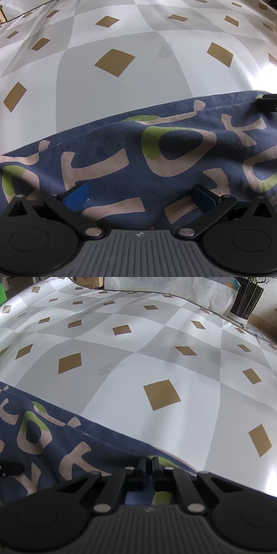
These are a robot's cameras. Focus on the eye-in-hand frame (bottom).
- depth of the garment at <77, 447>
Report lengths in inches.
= 7.0
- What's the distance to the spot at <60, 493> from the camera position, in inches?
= 2.5
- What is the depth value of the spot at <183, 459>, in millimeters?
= 178
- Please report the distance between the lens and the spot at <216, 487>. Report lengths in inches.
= 2.6
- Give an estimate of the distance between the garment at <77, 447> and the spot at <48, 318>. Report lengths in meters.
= 0.555
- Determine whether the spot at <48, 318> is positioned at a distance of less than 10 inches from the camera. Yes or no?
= no
